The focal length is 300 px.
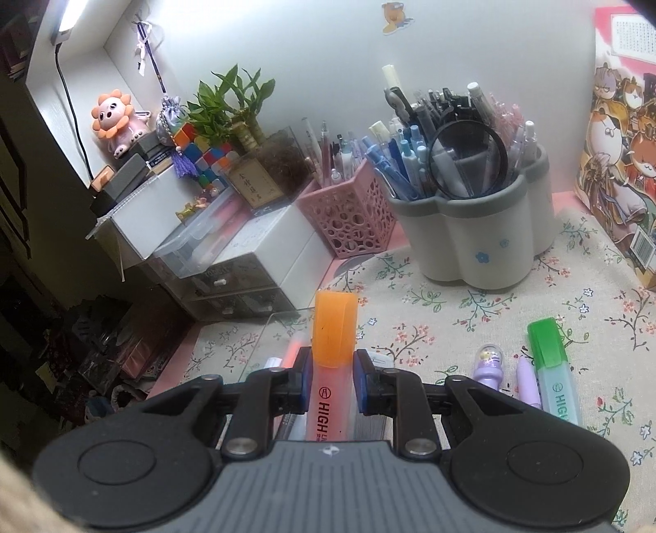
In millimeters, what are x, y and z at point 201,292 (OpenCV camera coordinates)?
(-174, 10, 387)

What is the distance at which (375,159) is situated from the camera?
8.08 inches

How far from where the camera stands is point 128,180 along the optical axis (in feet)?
0.991

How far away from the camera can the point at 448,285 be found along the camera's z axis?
26.8 cm

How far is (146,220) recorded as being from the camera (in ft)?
1.018

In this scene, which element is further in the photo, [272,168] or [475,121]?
[272,168]

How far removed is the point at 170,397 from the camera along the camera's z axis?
7.1cm

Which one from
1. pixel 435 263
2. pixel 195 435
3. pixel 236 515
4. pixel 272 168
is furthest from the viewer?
pixel 272 168

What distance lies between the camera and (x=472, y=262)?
0.734 feet

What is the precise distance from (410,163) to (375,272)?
5.37 inches

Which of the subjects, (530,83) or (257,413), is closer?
(257,413)

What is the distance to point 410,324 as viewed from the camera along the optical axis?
10.18 inches

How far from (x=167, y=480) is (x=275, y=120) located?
381 millimetres

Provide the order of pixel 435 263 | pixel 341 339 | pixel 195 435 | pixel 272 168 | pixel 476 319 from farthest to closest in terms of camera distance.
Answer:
pixel 272 168 → pixel 435 263 → pixel 476 319 → pixel 341 339 → pixel 195 435

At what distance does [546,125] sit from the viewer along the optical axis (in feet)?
0.752

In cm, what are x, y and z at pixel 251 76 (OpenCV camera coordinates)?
(-9.4, -25.0, 29.6)

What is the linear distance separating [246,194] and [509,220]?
28.4cm

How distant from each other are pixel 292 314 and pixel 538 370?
0.796ft

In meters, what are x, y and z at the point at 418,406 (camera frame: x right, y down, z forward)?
(0.023, 0.031, 0.072)

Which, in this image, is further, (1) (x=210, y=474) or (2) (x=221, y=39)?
(2) (x=221, y=39)

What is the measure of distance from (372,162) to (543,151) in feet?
0.480

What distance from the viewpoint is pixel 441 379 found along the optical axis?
205 millimetres

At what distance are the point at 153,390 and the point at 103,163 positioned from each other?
1.145ft
